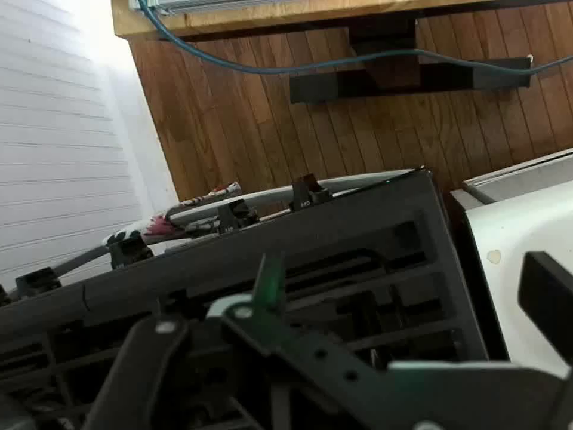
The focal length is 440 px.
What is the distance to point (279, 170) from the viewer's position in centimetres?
140.1

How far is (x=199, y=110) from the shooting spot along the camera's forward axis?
1.474m

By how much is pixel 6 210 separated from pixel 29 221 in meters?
0.053

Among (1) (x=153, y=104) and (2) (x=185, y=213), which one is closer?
(2) (x=185, y=213)

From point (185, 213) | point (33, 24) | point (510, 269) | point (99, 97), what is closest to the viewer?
point (510, 269)

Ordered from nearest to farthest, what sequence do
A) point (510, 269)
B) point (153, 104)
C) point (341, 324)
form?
point (510, 269), point (341, 324), point (153, 104)

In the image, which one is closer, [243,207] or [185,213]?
[243,207]

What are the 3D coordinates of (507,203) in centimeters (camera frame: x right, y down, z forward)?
(19.5, -1.0, 37.3)

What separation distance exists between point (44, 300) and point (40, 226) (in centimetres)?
64.6

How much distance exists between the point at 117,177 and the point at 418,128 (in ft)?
2.903

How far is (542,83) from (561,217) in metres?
0.955

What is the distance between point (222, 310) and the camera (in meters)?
0.120

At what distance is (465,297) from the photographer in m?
0.358

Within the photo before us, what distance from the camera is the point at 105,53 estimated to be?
1.430 meters

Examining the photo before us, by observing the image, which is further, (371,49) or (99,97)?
(99,97)

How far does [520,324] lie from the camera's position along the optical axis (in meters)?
0.376

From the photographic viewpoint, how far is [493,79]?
108.4 centimetres

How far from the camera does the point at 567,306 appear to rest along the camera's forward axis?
0.123m

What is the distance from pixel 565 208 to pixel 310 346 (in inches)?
13.69

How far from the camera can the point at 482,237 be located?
37.5 centimetres

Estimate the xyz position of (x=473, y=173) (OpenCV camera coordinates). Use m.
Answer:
(0.531, -0.118, 1.205)

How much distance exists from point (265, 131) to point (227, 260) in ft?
3.377

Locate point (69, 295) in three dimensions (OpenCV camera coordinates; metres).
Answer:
(-0.228, 0.085, 0.483)
